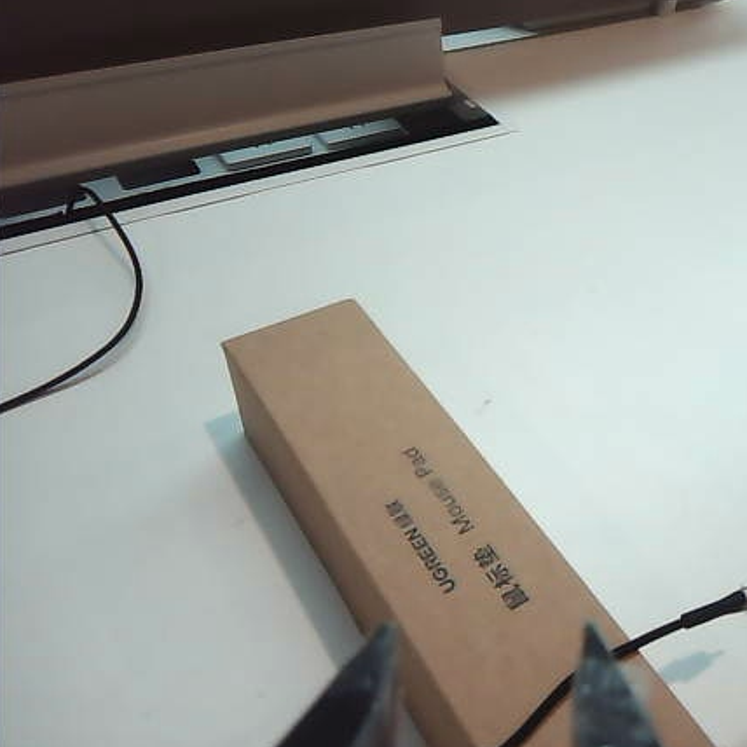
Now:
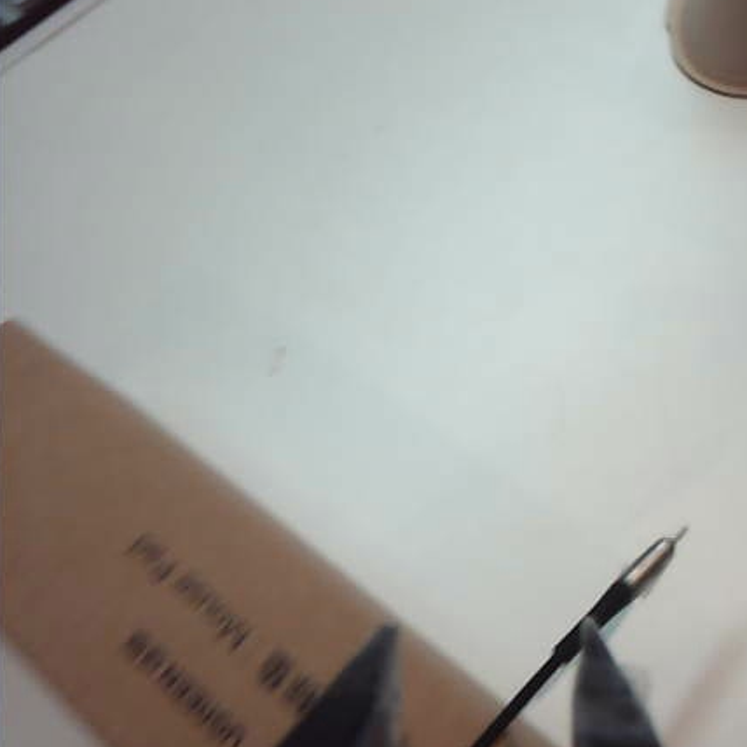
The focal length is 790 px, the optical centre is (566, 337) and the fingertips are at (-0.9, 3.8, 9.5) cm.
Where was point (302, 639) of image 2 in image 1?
[505, 545]
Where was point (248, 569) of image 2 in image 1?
[480, 491]
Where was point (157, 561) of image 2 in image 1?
[421, 465]
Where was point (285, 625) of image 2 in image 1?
[495, 533]
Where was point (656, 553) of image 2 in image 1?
out of view
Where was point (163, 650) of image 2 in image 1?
[411, 517]
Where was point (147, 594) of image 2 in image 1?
[409, 480]
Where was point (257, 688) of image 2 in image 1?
[470, 562]
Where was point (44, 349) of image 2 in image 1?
[371, 323]
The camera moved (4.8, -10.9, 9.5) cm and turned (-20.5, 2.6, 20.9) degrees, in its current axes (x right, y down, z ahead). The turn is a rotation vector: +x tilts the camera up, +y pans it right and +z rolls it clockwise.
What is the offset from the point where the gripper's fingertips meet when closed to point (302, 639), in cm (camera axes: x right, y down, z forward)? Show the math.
Match in image 1: (505, 545)
Lens distortion: small
With the camera's turn undone = (505, 545) rotated by (20.5, -2.6, -20.9) degrees = (497, 278)
Disparity in y = 278 - 639 = -361 px
Pixels from centre = 278 - 337 = -59 px
Depth = (focal length × move down - pixels from centre × move ahead) / disparity = (790 × (-10.9) - (-59) × 9.5) / (-361) = (-8611 - (-560.5)) / (-361) = -8050.5 / (-361) = 22.3 cm
Right of the camera = (x - centre x) × depth / focal length = (302 - 566) × 22.3 / 790 = -7.5 cm
Down from the camera = (y - centre y) × depth / focal length = (639 - 337) × 22.3 / 790 = 8.5 cm
From the fingertips = (right, down, depth) - fingertips = (-7.5, 8.5, 22.3) - (-0.9, 3.8, 9.5) = (-6.6, 4.7, 12.8) cm
If I closed now, would that point be between the fingertips? no
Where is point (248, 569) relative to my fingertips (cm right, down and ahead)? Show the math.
Match in image 1: (480, 491)
Lens distortion: small
With the camera's turn undone = (480, 491) rotated by (20.5, -2.6, -20.9) degrees = (454, 239)
Disparity in y = 239 - 569 = -330 px
Pixels from centre = 239 - 337 = -98 px
Depth = (focal length × move down - pixels from centre × move ahead) / disparity = (790 × (-10.9) - (-98) × 9.5) / (-330) = (-8611 - (-931)) / (-330) = -7680 / (-330) = 23.3 cm
Right of the camera = (x - centre x) × depth / focal length = (248 - 566) × 23.3 / 790 = -9.4 cm
Down from the camera = (y - centre y) × depth / focal length = (569 - 337) × 23.3 / 790 = 6.8 cm
From the fingertips = (right, down, depth) - fingertips = (-9.4, 6.8, 23.3) - (-0.9, 3.8, 9.5) = (-8.5, 3.0, 13.8) cm
If I closed now, would that point be between the fingertips? no
